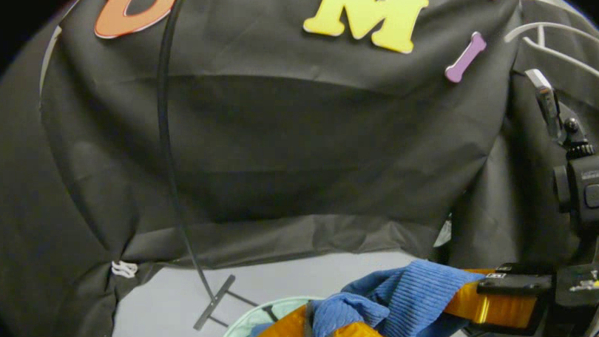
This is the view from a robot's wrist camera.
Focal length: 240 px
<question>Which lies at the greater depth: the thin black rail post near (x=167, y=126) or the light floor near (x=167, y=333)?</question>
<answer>The light floor</answer>
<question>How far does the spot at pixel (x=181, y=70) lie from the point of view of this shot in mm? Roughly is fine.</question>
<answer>458 mm</answer>
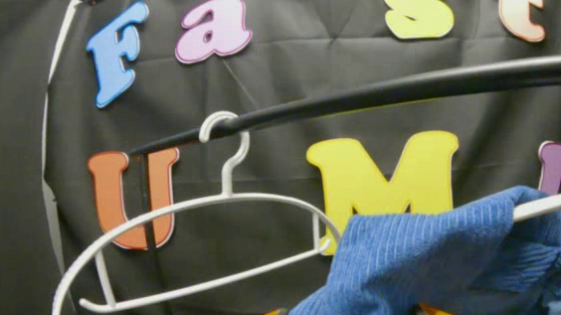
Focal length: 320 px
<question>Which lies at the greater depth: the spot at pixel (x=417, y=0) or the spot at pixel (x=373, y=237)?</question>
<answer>The spot at pixel (x=417, y=0)</answer>
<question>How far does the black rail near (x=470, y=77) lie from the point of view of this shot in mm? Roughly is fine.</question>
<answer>120 mm</answer>
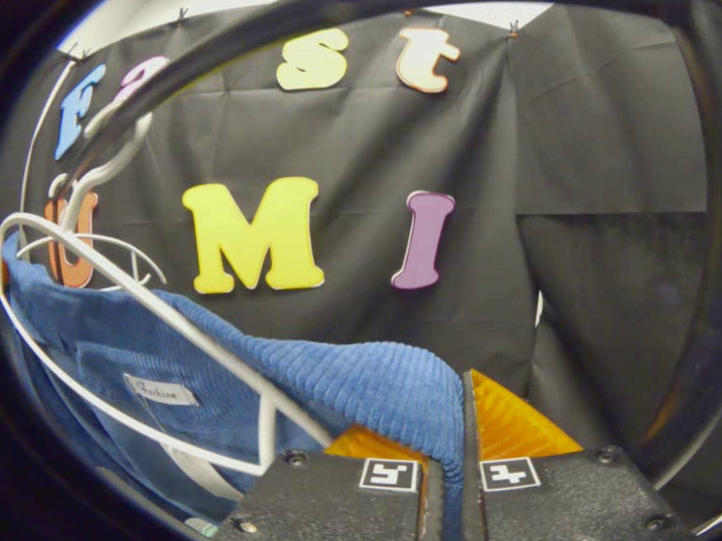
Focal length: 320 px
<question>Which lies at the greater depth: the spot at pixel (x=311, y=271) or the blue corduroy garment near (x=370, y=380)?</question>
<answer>The spot at pixel (x=311, y=271)</answer>
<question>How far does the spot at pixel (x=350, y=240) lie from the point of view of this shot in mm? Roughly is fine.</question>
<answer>737 mm</answer>
